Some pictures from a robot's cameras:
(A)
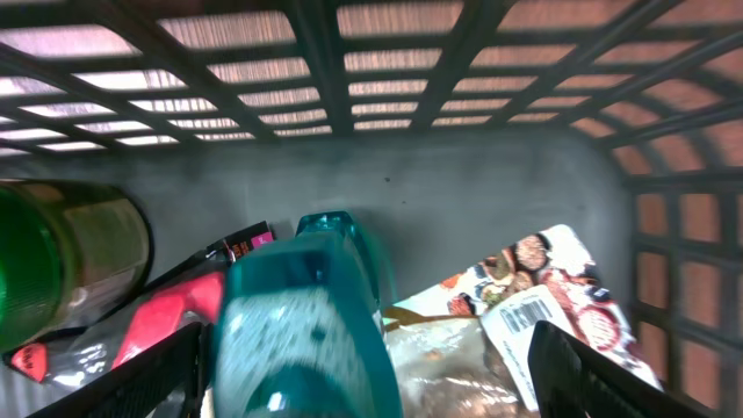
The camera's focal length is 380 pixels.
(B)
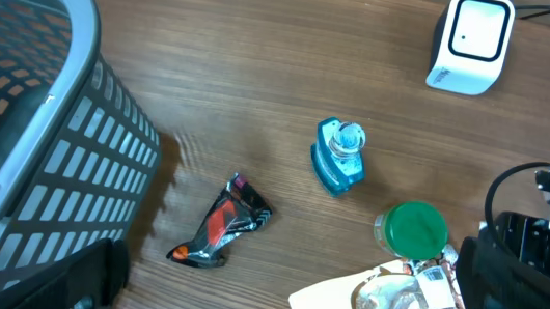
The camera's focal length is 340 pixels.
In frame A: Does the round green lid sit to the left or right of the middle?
Left
